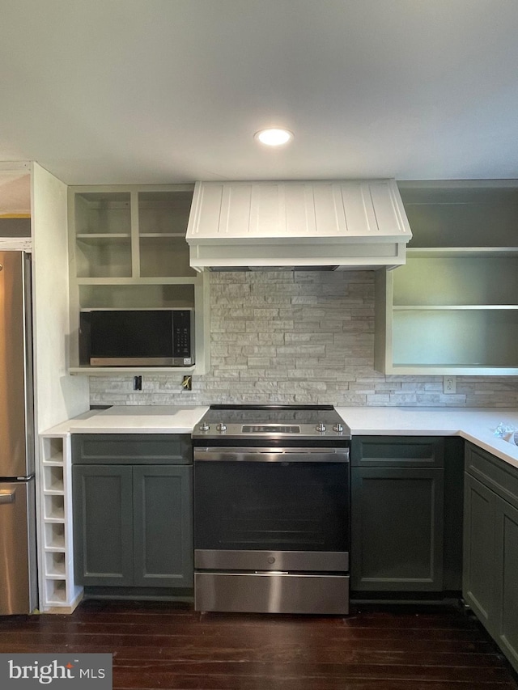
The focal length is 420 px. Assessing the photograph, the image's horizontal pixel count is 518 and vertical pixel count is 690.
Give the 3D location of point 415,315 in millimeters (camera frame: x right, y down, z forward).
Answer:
(1012, -193, 2719)

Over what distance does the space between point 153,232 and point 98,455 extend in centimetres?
138

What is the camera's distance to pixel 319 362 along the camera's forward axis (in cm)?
273

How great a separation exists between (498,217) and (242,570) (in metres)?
2.59

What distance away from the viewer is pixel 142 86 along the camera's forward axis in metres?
1.45

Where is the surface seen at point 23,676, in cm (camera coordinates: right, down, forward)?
(-96, 135, 171)

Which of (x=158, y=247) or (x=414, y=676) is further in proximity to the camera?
(x=158, y=247)

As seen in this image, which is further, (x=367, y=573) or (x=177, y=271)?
(x=177, y=271)

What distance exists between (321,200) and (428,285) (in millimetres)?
946

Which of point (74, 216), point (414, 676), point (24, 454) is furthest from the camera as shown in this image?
point (74, 216)

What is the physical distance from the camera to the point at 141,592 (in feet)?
7.38

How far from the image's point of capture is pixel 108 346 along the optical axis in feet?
7.69

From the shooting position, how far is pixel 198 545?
2.17 m

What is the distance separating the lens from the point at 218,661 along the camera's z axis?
1821 mm

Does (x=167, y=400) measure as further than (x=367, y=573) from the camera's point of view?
Yes

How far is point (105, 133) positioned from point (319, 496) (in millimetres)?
1962

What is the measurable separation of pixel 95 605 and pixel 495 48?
292cm

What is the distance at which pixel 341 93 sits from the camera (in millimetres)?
1490

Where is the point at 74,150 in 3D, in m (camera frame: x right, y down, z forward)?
(-0.87, -0.92, 1.98)

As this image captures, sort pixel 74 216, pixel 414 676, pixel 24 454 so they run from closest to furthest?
pixel 414 676 < pixel 24 454 < pixel 74 216

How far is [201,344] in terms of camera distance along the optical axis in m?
2.54

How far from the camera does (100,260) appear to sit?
8.93 ft

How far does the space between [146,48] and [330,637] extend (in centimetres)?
246
